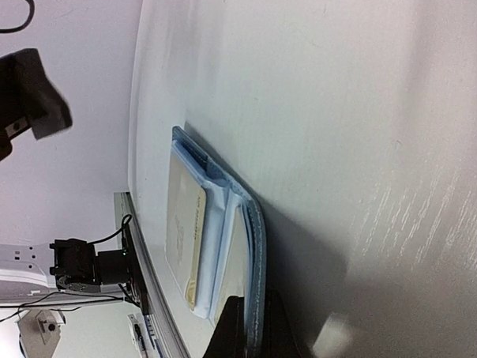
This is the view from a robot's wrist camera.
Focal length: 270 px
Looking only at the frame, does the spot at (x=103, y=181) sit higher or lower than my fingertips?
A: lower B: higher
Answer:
B
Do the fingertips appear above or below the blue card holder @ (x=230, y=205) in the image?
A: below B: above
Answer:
A
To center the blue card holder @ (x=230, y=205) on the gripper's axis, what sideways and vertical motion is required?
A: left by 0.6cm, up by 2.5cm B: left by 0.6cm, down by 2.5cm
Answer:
A
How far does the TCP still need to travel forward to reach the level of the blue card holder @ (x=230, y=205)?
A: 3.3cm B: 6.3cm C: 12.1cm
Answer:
A
